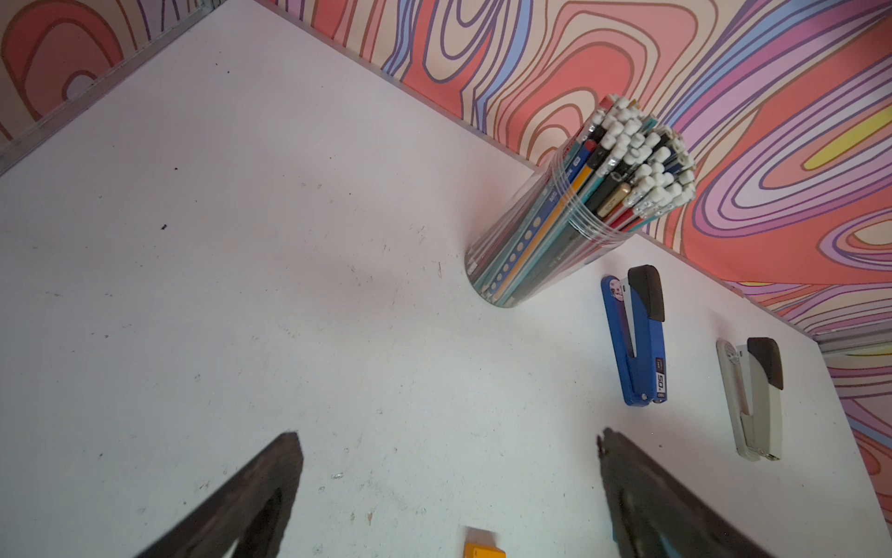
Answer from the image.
<question>Determine the left-right offset of the blue stapler seen at column 633, row 295 from the fingertips. (Unit: centimeters)</question>
<answer>22.2 cm to the right.</answer>
<question>How far forward of the tool tip is the blue stapler seen at column 633, row 295, along the tool axis, in centimeters?</question>
<answer>Approx. 25.9 cm.</answer>
